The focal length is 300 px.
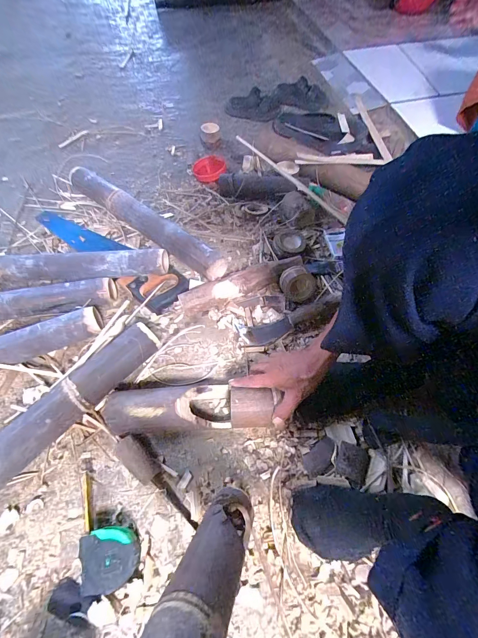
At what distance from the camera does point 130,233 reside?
750 mm

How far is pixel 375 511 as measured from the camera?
18.65 inches

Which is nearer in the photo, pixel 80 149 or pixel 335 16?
pixel 80 149

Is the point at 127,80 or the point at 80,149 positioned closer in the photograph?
the point at 80,149

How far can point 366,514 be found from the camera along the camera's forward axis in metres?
0.474

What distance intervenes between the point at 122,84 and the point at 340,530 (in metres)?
1.392

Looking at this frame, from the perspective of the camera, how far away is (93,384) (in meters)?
0.523

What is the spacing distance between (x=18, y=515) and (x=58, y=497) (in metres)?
0.061

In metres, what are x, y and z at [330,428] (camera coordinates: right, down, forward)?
(0.170, 0.202, 0.553)

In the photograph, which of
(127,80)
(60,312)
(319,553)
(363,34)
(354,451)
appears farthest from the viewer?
(363,34)

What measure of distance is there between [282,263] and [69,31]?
116.1cm

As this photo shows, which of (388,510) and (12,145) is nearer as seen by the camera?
(388,510)

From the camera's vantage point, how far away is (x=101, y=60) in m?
1.036

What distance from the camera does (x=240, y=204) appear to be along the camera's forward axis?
0.804 m

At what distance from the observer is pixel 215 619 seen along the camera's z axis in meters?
0.260

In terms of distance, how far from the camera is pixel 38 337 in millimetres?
562

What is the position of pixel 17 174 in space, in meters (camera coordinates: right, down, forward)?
(-0.616, -0.400, 0.830)

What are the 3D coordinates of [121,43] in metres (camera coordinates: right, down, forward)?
(-0.425, -0.994, 1.078)

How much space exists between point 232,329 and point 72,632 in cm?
52.2

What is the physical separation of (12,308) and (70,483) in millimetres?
366

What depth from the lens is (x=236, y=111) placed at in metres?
0.985

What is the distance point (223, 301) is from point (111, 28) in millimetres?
1181

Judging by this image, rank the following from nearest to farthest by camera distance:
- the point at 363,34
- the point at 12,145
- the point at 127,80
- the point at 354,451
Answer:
1. the point at 354,451
2. the point at 12,145
3. the point at 127,80
4. the point at 363,34
